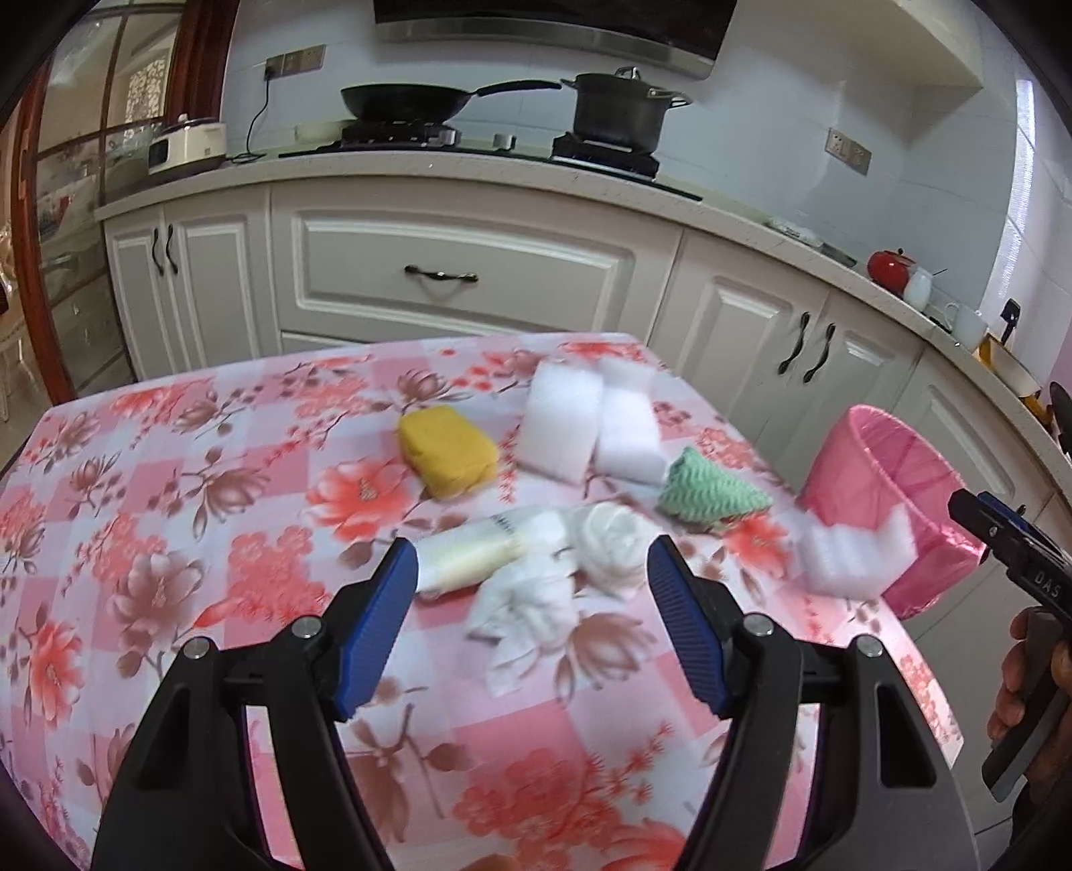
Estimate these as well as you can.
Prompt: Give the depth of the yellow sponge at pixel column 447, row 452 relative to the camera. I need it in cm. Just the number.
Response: 25.9

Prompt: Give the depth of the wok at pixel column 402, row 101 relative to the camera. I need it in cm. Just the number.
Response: 60.3

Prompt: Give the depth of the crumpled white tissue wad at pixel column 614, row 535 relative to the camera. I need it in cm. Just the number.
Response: 22.0

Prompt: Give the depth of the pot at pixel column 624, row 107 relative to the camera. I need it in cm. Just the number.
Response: 59.6

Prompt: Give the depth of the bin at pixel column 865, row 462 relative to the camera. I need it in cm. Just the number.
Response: 28.3

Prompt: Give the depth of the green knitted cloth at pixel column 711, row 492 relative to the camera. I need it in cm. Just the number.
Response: 26.1

